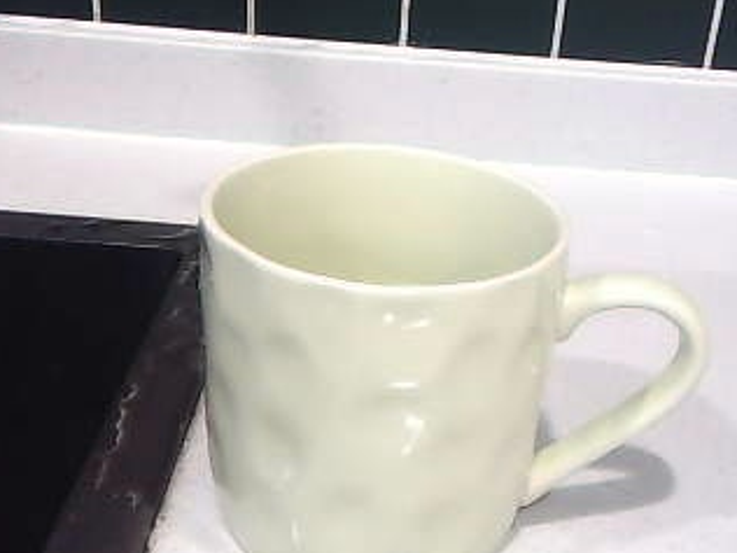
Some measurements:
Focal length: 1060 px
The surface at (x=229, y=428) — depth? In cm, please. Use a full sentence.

The estimated depth of the surface at (x=229, y=428) from the camera is 26.1 centimeters.

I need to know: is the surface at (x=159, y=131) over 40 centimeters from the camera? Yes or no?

Yes

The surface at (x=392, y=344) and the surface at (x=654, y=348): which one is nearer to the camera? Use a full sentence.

Of the surface at (x=392, y=344) and the surface at (x=654, y=348), the camera is closer to the surface at (x=392, y=344).

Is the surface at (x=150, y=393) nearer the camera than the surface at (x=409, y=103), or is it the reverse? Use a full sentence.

Of the two, the surface at (x=150, y=393) and the surface at (x=409, y=103), the one nearest the camera is the surface at (x=150, y=393).

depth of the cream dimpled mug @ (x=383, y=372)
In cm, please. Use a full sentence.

Along the camera's viewing axis, the cream dimpled mug @ (x=383, y=372) is 23.7 centimeters out.

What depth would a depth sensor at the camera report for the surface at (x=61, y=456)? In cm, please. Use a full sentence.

The z-distance from the camera to the surface at (x=61, y=456) is 46.7 centimeters.

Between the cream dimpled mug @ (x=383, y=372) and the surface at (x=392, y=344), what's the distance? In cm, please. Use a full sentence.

The actual distance between the cream dimpled mug @ (x=383, y=372) and the surface at (x=392, y=344) is close to 0.7 centimeters.

